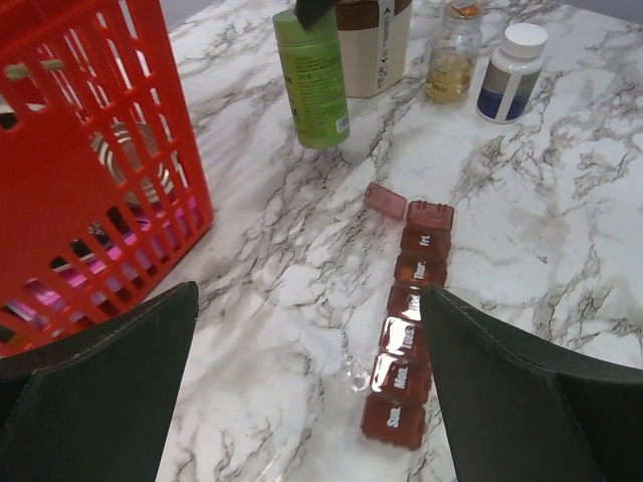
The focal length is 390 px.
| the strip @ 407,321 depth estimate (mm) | 288 |
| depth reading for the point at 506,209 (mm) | 366 |
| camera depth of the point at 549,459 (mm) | 68 |
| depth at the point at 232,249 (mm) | 362 |
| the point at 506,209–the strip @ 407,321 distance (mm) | 162 |
